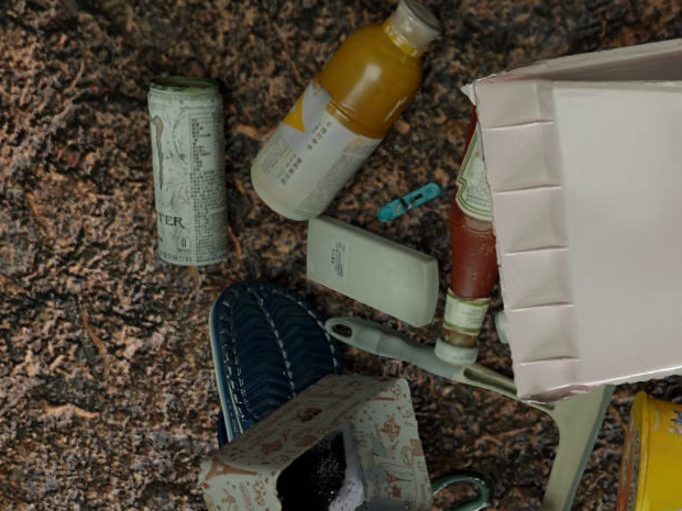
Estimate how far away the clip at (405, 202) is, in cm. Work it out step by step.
Opposite edges: (376, 218), (440, 186)
Actual size ≈ 5.7 cm
Apparent size = √((440 − 376)² + (218 − 186)²) = 72 px
Focal length ≈ 1010 px
Depth = focal length × actual size / apparent size = 1010 × 5.7 / 72 = 80.0 cm
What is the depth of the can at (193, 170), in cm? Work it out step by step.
Opposite edges: (184, 76), (190, 265)
Actual size ≈ 15.5 cm
Apparent size = √((190 − 184)² + (265 − 76)²) = 189 px
Depth = focal length × actual size / apparent size = 1010 × 15.5 / 189 = 82.8 cm
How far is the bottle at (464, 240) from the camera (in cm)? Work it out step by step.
Opposite edges: (477, 113), (451, 362)
Actual size ≈ 19.0 cm
Apparent size = √((477 − 451)² + (362 − 113)²) = 250 px
Depth = focal length × actual size / apparent size = 1010 × 19.0 / 250 = 76.8 cm
